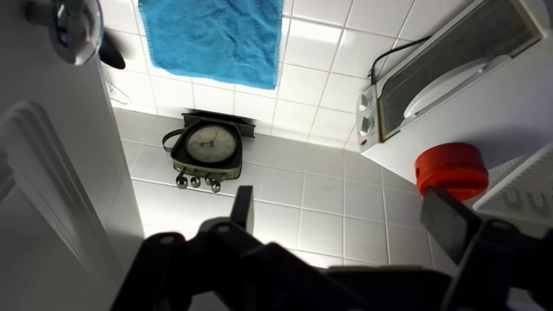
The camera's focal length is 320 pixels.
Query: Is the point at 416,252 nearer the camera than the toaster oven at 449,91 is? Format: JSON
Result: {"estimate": false}
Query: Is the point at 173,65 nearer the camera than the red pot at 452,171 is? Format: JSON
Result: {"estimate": false}
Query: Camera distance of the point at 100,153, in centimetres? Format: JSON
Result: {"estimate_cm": 21.6}
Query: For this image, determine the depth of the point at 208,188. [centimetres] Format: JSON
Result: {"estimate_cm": 78.8}
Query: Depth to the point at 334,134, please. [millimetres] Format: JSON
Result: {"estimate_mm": 906}
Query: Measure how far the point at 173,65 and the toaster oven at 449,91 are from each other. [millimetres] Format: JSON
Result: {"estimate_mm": 599}
